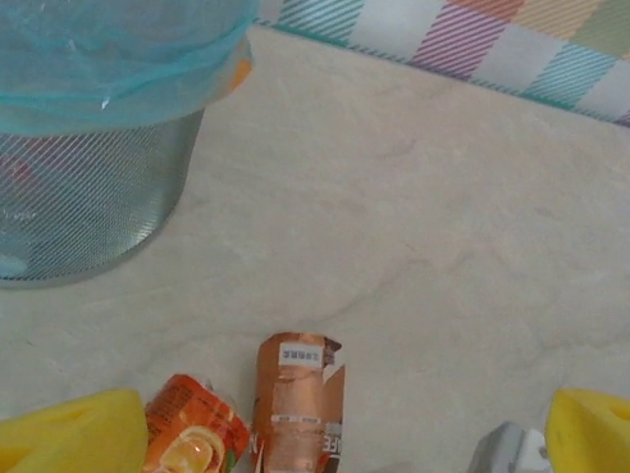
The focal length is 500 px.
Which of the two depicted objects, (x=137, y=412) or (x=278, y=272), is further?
(x=278, y=272)

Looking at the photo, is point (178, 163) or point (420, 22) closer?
point (178, 163)

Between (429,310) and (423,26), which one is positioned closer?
(429,310)

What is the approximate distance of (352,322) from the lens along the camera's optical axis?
0.414 meters

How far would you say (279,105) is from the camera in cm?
50.7

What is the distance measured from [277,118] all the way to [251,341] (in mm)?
227

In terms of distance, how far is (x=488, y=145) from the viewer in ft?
1.904

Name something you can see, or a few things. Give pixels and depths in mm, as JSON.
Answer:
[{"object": "orange-labelled bottle", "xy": [190, 449], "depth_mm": 279}, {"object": "bin", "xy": [55, 186], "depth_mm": 250}]

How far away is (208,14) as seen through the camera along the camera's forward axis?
172 mm

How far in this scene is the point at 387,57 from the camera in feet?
2.053

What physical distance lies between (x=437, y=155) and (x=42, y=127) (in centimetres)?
44.2

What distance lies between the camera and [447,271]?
0.470 metres

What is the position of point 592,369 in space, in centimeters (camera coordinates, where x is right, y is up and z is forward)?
(26.5, -12.7, 46.6)

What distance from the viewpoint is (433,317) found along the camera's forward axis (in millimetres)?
441

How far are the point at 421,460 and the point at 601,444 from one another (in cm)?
33.3

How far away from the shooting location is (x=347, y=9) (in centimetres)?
56.8

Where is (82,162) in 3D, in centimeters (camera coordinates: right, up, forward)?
(-11.1, 3.6, 24.4)

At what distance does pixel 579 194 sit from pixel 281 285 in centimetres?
40.2
